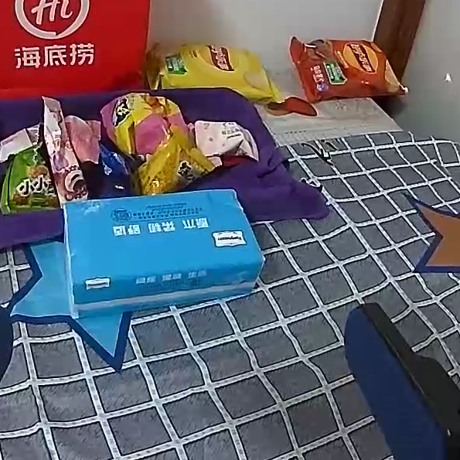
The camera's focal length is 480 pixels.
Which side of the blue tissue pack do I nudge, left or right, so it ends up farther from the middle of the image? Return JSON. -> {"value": "right"}
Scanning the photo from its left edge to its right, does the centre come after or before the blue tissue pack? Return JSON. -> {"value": "after"}
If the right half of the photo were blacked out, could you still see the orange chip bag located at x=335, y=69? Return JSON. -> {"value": "no"}
